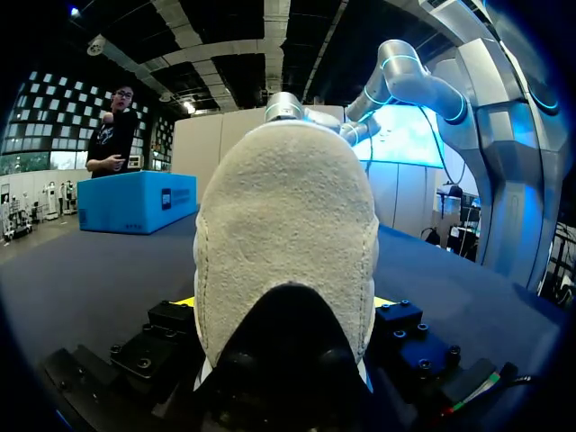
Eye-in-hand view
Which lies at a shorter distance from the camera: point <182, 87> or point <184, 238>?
Point <184, 238>
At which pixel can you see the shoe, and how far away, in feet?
<283, 216>, 0.2 feet
